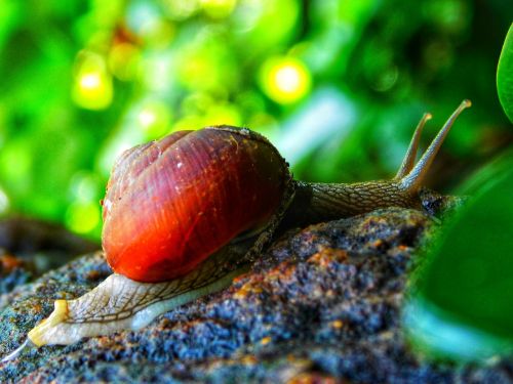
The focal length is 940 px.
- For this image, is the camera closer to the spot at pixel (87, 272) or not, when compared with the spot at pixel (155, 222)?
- no
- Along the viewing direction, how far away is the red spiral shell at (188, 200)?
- Roughly 15 cm.
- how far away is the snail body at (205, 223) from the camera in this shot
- Approximately 15 cm.
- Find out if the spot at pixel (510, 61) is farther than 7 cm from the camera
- yes
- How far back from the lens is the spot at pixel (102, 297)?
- 15 cm or so.
